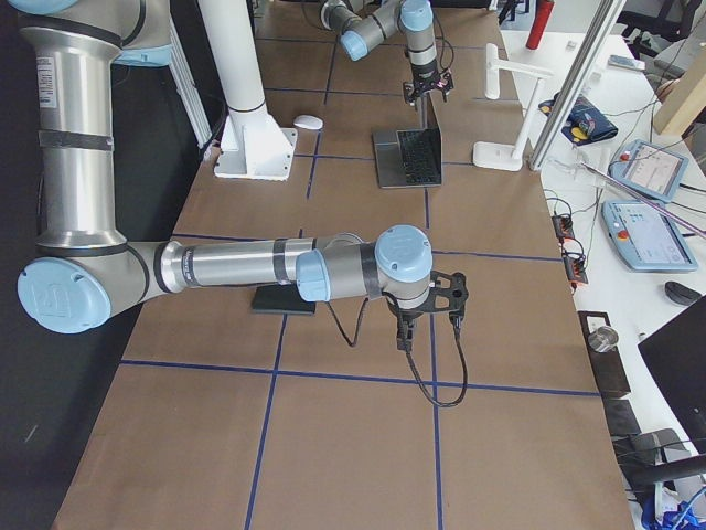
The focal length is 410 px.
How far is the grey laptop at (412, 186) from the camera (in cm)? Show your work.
Edges: (382, 188), (441, 184)
Real span ≈ 20.4 cm
Span in the image = sqrt((441 - 382)^2 + (188 - 184)^2) = 59 px
Distance = focal length * real span / span in the image = 410 * 20.4 / 59 = 141.8 cm
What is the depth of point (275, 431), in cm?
94.4
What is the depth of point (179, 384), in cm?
100.5
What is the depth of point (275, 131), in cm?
140.1
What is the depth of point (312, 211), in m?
1.328
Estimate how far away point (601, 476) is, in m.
0.890
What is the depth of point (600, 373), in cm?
105.2
